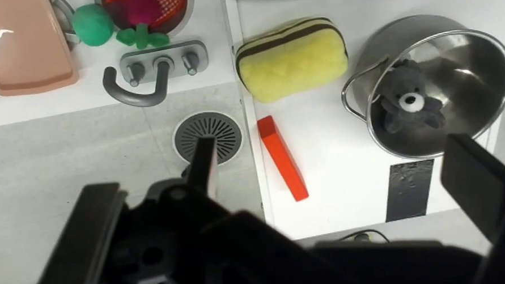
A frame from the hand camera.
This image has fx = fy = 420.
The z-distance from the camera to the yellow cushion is 31.5 cm.
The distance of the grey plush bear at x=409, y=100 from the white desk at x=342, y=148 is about 9.5 cm.
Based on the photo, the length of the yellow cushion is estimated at 8.4 cm.
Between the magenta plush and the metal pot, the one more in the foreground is the metal pot.
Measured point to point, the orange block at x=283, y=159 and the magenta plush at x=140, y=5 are 45.1 cm apart.
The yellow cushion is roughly 5.4 cm across.
